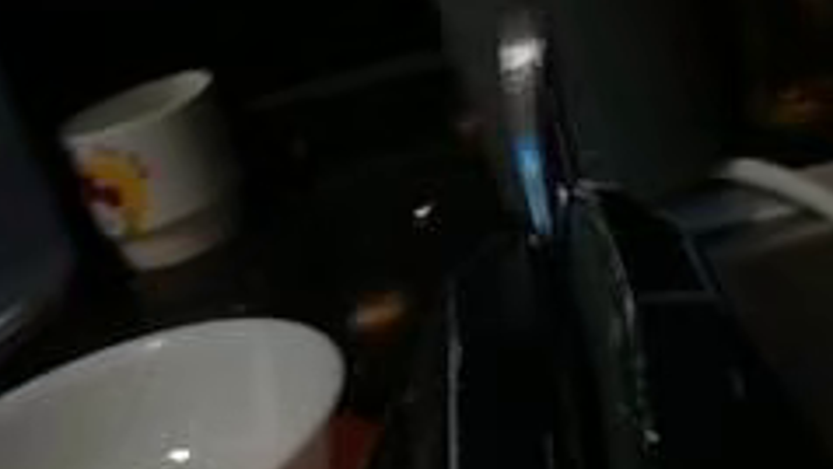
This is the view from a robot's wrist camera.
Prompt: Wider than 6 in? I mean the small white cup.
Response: Nope.

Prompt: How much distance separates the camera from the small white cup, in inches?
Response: 29 in.

